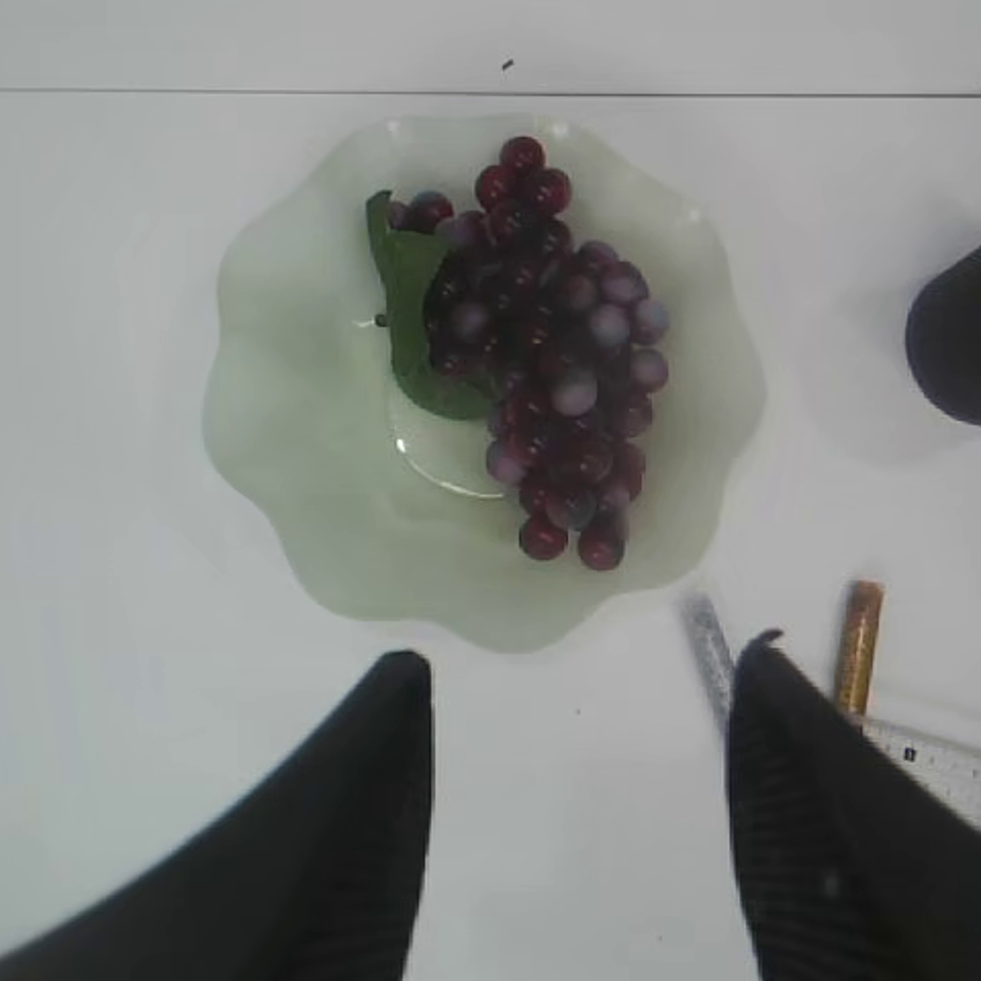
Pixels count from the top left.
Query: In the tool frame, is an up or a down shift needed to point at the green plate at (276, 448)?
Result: down
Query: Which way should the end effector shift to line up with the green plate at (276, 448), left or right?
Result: left
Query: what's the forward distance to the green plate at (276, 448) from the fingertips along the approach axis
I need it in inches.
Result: 10.6 inches
